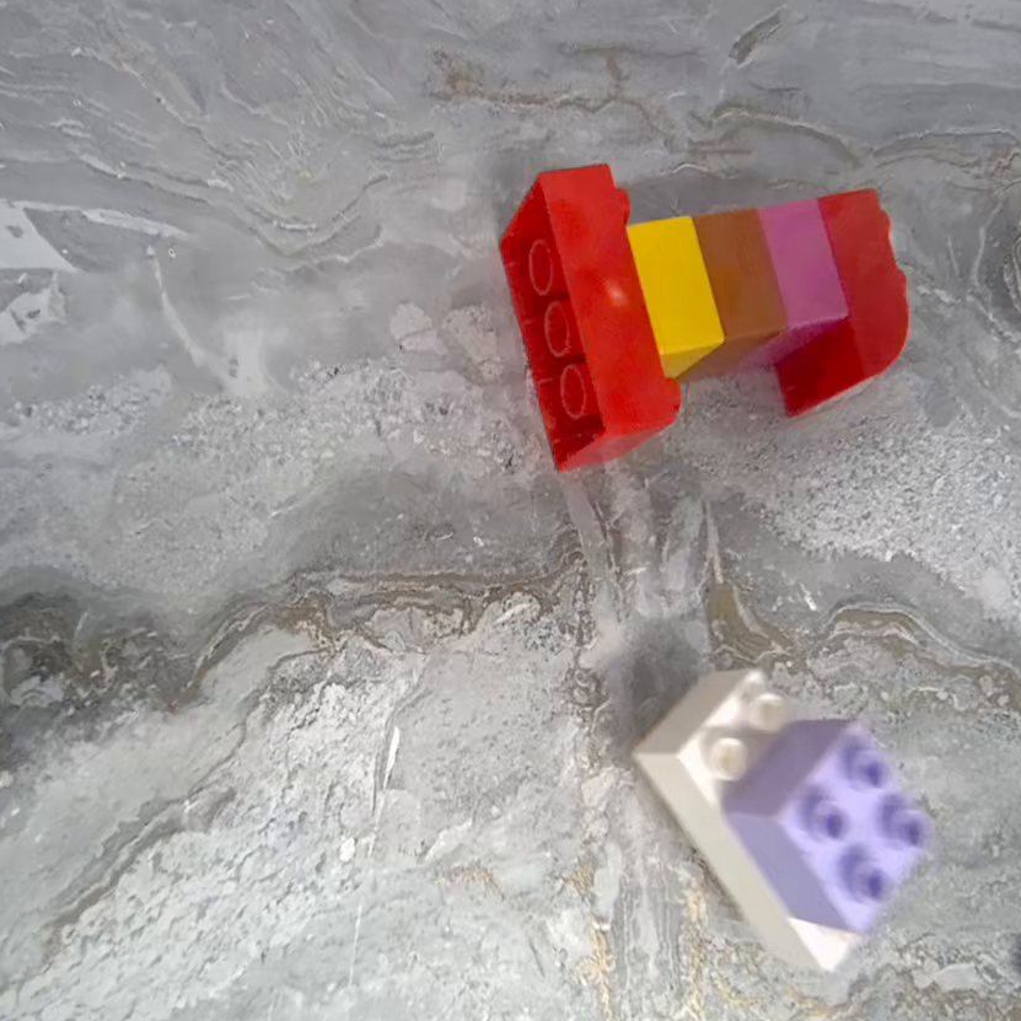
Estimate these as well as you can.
the lilac brick at x=829, y=826 physical width (cm) = 3.6
the lilac brick at x=829, y=826 distance from viewpoint (cm) = 18.6
lens-to-yellow brick at x=665, y=247 distance (cm) = 20.5
